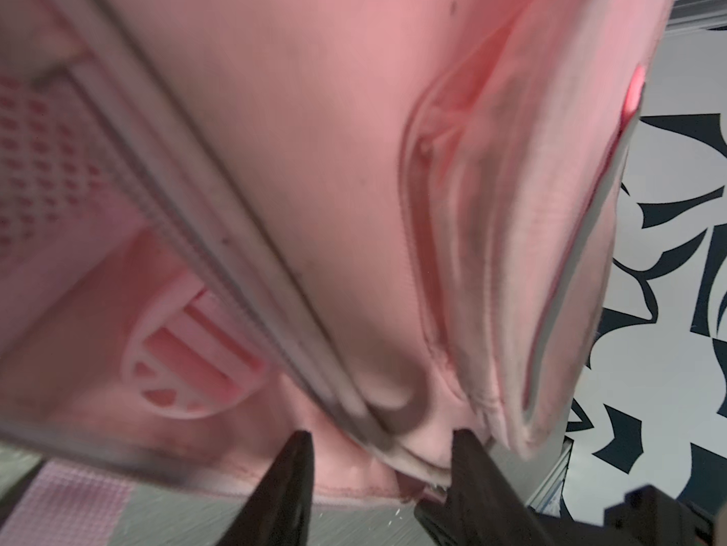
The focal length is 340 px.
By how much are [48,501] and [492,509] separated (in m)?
0.122

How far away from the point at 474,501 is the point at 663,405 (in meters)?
0.714

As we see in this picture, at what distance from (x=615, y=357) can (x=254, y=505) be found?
738 millimetres

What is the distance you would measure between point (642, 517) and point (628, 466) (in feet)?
2.143

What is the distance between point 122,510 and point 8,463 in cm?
3.7

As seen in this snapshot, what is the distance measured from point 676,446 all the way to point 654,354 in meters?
0.141

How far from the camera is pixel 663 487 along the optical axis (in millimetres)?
575

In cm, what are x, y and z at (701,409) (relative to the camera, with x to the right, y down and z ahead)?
(54.1, 20.4, 53.6)

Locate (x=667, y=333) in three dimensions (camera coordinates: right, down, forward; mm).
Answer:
(515, 94, 564)

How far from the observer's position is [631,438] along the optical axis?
23.78 inches

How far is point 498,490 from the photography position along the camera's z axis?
2.79 inches

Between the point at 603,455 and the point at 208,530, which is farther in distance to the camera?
the point at 603,455

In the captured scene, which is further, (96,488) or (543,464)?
(543,464)

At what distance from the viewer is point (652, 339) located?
579 millimetres

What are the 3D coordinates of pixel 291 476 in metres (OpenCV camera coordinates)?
(-0.015, 0.041, 0.078)

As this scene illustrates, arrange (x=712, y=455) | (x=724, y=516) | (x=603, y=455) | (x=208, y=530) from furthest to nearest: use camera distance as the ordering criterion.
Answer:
(x=603, y=455), (x=712, y=455), (x=208, y=530), (x=724, y=516)

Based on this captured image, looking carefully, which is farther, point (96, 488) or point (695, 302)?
point (695, 302)

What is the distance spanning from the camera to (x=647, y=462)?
1.932 ft

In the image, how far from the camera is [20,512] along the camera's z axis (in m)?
0.101

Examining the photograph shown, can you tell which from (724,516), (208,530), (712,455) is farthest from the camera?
(712,455)

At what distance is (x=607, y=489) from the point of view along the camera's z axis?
0.632m

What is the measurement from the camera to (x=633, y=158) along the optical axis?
58.9 cm

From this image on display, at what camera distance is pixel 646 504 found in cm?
12.8
